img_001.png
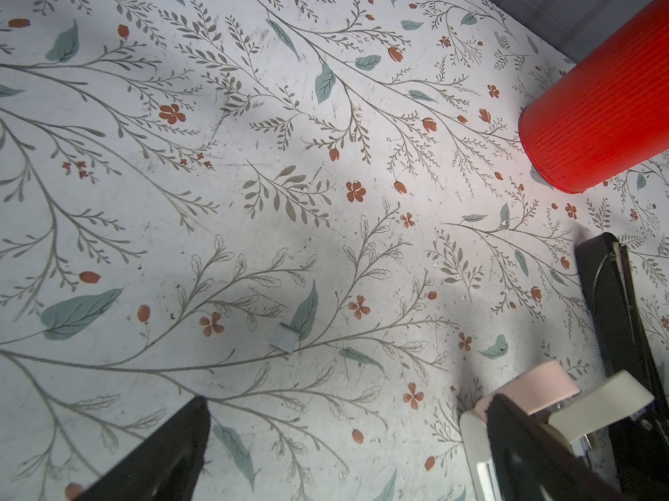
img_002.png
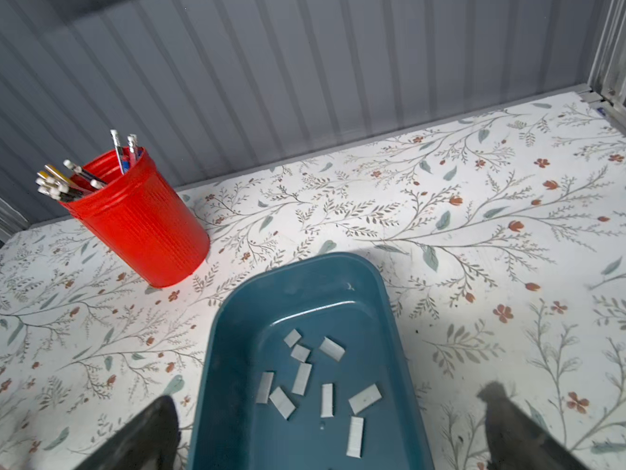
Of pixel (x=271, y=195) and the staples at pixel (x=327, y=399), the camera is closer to the staples at pixel (x=327, y=399).
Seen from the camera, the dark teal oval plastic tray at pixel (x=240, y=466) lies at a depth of 266 millimetres.
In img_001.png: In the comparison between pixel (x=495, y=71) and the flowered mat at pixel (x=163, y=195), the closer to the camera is the flowered mat at pixel (x=163, y=195).
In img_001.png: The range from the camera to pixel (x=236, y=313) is 163 millimetres.
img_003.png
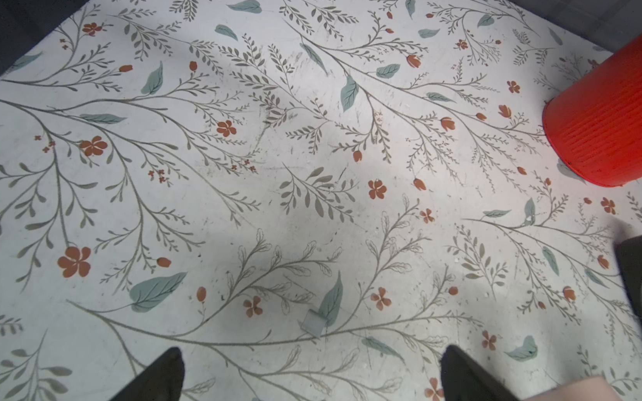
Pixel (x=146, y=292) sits 154 millimetres from the camera.
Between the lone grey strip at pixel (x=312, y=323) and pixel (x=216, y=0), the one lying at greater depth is pixel (x=216, y=0).
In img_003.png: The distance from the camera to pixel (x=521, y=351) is 189 millimetres.
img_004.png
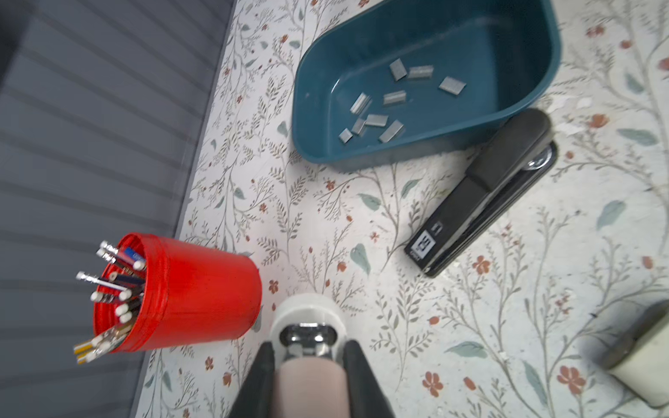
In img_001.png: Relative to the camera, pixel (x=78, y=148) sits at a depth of 165 millimetres.
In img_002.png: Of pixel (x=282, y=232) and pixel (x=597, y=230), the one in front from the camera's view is pixel (x=597, y=230).
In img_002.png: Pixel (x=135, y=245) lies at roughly 407 millimetres from the camera.
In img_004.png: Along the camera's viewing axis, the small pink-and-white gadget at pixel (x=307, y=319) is 97 millimetres out.
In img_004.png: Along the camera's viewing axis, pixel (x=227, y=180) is 473 millimetres out.
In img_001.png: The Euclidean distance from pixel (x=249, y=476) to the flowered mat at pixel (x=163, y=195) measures 150 millimetres.
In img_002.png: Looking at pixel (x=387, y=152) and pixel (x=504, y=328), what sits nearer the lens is pixel (x=504, y=328).
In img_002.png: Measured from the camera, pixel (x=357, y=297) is 334 millimetres away.
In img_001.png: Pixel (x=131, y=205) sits 164 millimetres from the camera.
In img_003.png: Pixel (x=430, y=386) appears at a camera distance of 168 millimetres.
